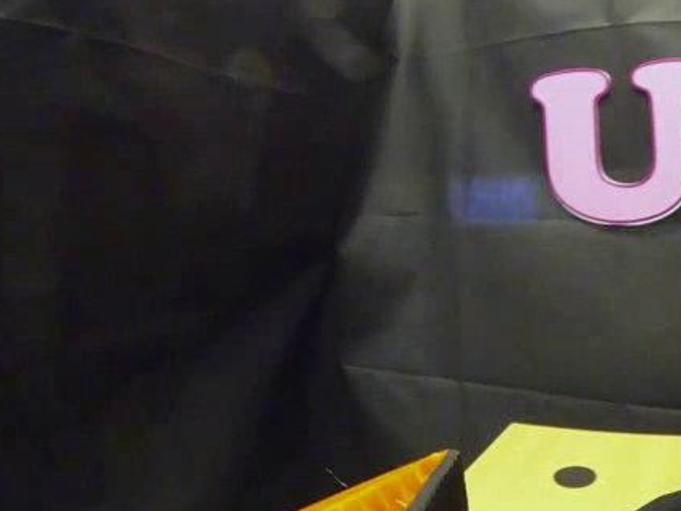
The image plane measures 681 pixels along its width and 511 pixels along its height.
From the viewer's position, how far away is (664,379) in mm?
632

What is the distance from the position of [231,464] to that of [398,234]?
54.5 cm

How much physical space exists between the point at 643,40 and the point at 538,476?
727mm

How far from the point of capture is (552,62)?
71.8 centimetres

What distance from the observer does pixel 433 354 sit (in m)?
0.914

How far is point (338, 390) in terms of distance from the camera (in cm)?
97.3

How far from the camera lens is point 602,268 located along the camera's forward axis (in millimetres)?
687

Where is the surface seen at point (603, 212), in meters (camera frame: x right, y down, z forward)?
(0.397, -0.073, 0.684)

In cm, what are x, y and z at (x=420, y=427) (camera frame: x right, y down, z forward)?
(13.1, 38.6, 95.3)

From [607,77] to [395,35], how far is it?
17.50 inches

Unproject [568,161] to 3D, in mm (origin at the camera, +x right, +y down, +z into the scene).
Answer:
(353, -169, 716)

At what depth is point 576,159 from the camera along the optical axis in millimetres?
705

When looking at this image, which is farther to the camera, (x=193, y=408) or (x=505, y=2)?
(x=505, y=2)

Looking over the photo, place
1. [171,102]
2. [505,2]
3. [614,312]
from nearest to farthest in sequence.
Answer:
1. [171,102]
2. [614,312]
3. [505,2]

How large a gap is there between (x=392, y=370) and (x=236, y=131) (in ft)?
1.837

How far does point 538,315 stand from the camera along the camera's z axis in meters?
0.776

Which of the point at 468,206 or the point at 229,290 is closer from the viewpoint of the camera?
the point at 229,290

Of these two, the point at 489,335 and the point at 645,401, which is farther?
the point at 489,335

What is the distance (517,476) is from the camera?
527 mm

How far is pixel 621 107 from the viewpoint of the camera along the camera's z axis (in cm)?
63.9

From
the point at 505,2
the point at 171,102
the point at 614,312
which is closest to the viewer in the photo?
the point at 171,102

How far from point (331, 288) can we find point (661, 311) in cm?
57.9

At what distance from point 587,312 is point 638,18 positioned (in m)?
0.550
